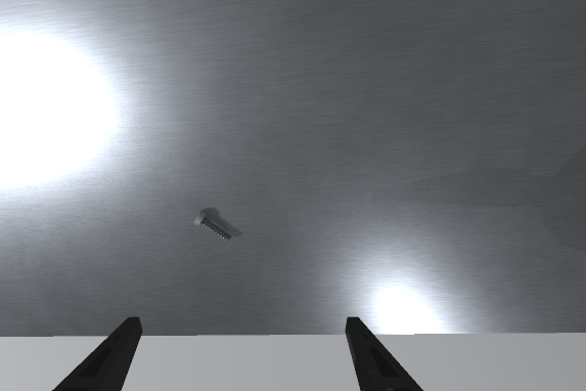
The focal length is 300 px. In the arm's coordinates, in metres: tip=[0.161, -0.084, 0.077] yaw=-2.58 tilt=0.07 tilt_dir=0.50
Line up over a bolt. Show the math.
Bolt: at (211, 226)
Spot straight below the gripper: (260, 207)
Offset right in the picture ≈ -0.035 m
Offset up in the picture ≈ -0.013 m
Picture right, in the arm's axes = (cos(yaw), sin(yaw)) = (cos(-2.58), sin(-2.58)) = (-0.846, -0.533)
Picture up, in the arm's axes = (-sin(yaw), cos(yaw)) = (0.533, -0.846)
Move = offset right × picture right + offset up × picture up = -0.035 × (-0.846, -0.533) + (-0.013) × (0.533, -0.846) = (0.023, 0.030) m
Goal = tip + move = (0.161, -0.084) + (0.023, 0.030) = (0.184, -0.054) m
Length of the move = √(0.023² + 0.030²) = 0.038 m
Already lined up (within 0.02 m)? 0.038 ≥ 0.02, so no
